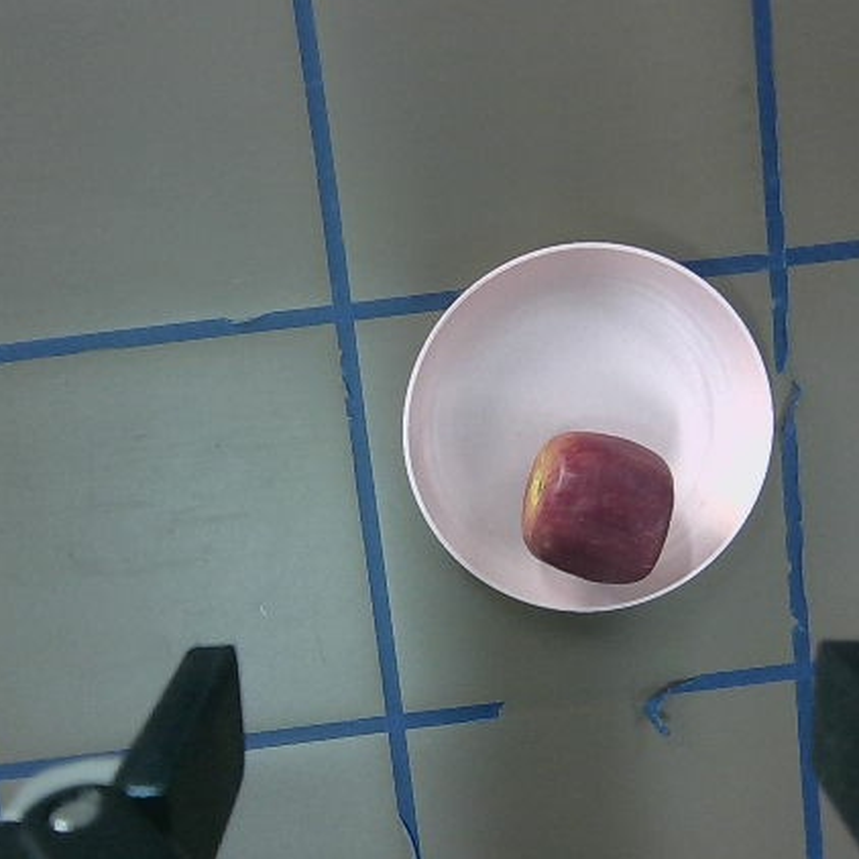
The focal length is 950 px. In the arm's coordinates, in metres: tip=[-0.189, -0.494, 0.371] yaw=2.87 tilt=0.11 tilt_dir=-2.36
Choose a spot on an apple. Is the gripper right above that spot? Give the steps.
Apple: pixel (601, 505)
Going straight down, the gripper lands at: (458, 433)
Offset right in the image ≈ 0.066 m
Offset up in the image ≈ -0.028 m
Image right, in the arm's axes = (cos(yaw), sin(yaw)) = (cos(2.87), sin(2.87)) = (-0.963, 0.268)
Image up, in the arm's axes = (-sin(yaw), cos(yaw)) = (-0.268, -0.963)
Move = offset right × image right + offset up × image up = 0.066 × (-0.963, 0.268) + (-0.028) × (-0.268, -0.963) = (-0.056, 0.045) m
New position = tip + move = (-0.189, -0.494) + (-0.056, 0.045) = (-0.245, -0.449) m
Distance to move = √((-0.056)² + 0.045²) = 0.072 m
Lined up (within 0.02 m)? 0.072 ≥ 0.02, so no
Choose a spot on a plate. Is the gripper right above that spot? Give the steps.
Plate: pixel (605, 338)
Going straight down, the gripper lands at: (458, 433)
Offset right in the image ≈ 0.081 m
Offset up in the image ≈ 0.049 m
Image right, in the arm's axes = (cos(yaw), sin(yaw)) = (cos(2.87), sin(2.87)) = (-0.963, 0.268)
Image up, in the arm's axes = (-sin(yaw), cos(yaw)) = (-0.268, -0.963)
Move = offset right × image right + offset up × image up = 0.081 × (-0.963, 0.268) + 0.049 × (-0.268, -0.963) = (-0.091, -0.025) m
New position = tip + move = (-0.189, -0.494) + (-0.091, -0.025) = (-0.280, -0.519) m
Distance to move = √((-0.091)² + (-0.025)²) = 0.094 m
Lined up (within 0.02 m)? 0.094 ≥ 0.02, so no
